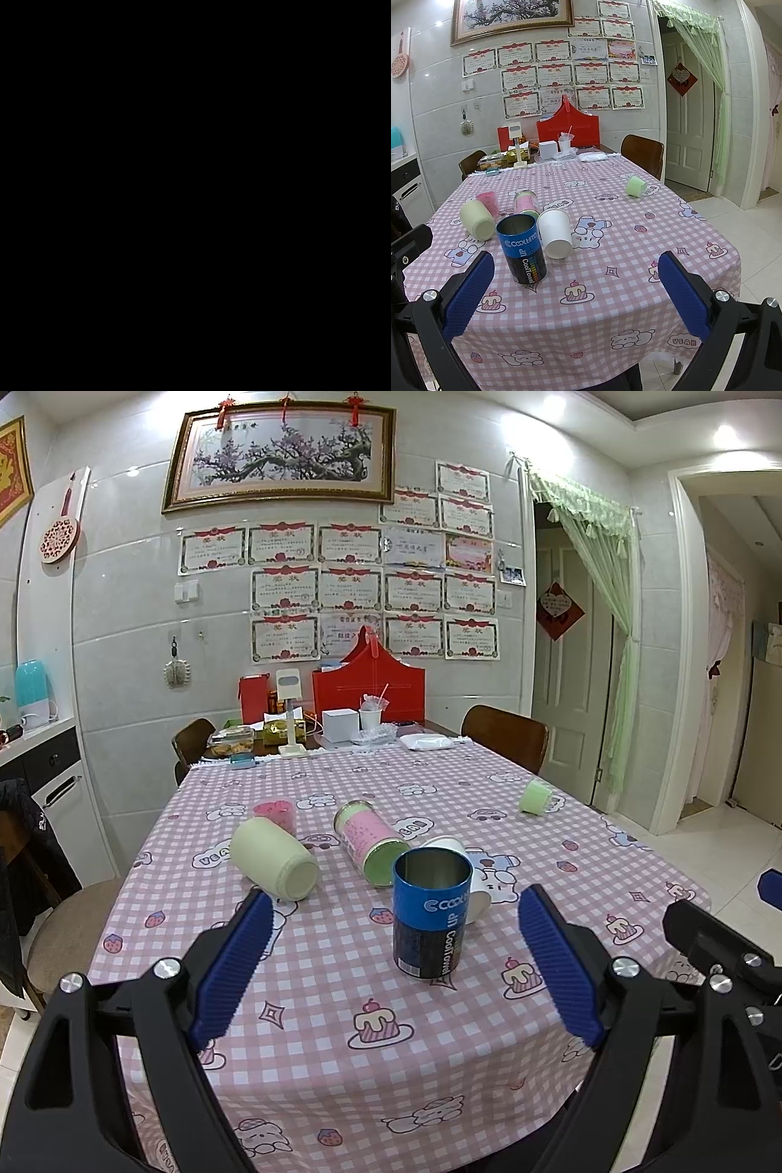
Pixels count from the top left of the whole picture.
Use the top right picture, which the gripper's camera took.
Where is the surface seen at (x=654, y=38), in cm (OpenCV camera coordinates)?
(61.1, -134.2, 132.0)

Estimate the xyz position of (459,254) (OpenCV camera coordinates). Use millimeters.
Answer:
(-291, 138, 395)

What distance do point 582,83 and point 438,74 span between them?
3.805 ft

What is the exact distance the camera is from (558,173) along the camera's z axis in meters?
0.888

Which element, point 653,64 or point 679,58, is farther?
point 679,58

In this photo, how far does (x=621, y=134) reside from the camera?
161.3 centimetres

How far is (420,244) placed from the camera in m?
0.109

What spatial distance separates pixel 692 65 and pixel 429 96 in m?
2.688

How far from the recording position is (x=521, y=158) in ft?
3.405

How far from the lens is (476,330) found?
0.777 feet

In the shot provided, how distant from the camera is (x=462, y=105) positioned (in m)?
1.247

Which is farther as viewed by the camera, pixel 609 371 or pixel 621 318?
pixel 609 371

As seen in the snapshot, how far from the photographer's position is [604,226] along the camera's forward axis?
489mm

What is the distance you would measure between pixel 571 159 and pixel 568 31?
3.494 feet

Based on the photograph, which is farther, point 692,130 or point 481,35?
point 692,130

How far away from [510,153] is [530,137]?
1.359 feet

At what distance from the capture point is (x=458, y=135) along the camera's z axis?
4.351 feet

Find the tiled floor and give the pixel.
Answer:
(776, 262)

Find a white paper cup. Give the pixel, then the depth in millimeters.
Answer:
(556, 233), 381 millimeters
